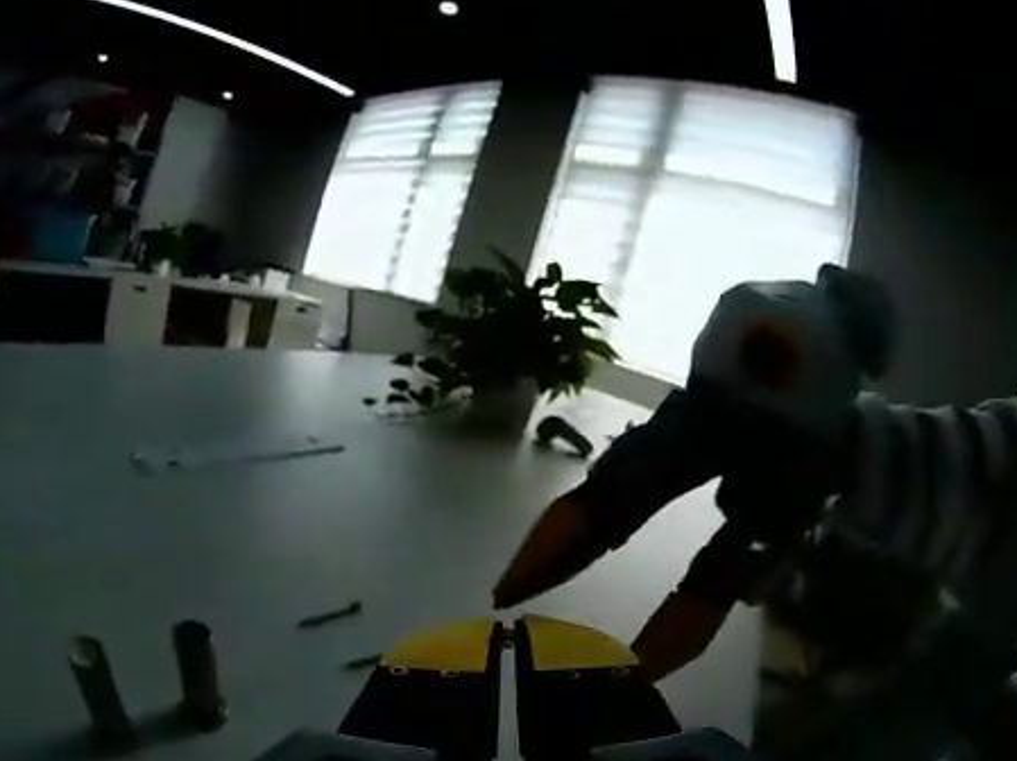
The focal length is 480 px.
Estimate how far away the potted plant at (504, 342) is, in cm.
102.8
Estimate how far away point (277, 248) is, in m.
4.26
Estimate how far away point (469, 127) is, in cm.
312.5
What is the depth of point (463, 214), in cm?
305.5
